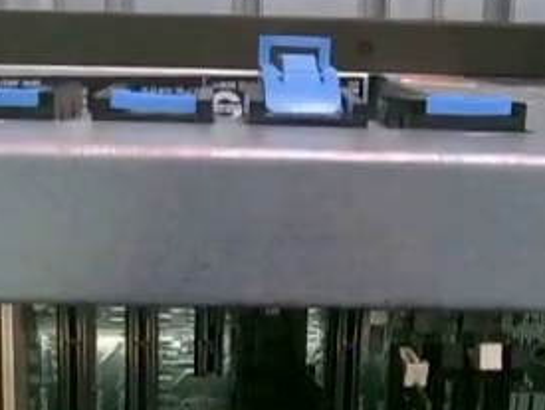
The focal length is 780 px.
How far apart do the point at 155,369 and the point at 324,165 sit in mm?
176

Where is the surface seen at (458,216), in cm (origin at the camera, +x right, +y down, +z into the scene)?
(1.9, 0.1, 8.1)

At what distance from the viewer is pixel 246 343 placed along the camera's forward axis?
0.790ft

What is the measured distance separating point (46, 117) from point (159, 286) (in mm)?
29

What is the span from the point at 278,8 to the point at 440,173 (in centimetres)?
16.8

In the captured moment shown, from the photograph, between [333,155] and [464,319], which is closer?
[333,155]

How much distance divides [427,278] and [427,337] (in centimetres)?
16.6

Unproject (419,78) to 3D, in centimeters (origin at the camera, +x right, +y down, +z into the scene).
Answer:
(4.1, -3.6, 22.0)

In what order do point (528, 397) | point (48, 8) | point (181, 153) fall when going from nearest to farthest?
point (181, 153) → point (48, 8) → point (528, 397)

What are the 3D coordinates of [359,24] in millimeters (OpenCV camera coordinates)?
(26, -54, 230)

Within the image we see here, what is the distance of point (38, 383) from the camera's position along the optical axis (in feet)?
0.787

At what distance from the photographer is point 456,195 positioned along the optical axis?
81 millimetres

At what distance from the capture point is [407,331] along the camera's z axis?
0.245 metres

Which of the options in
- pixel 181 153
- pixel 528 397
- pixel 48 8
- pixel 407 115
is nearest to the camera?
pixel 181 153

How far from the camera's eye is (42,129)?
0.286 feet

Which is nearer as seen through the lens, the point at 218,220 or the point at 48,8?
the point at 218,220

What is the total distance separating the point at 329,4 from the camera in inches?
9.43

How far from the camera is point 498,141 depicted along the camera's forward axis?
3.60 inches

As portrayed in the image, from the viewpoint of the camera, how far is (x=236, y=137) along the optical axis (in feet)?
0.288

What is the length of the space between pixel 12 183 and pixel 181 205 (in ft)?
0.056

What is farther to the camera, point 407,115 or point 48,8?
point 48,8

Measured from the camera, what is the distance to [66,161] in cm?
7.8
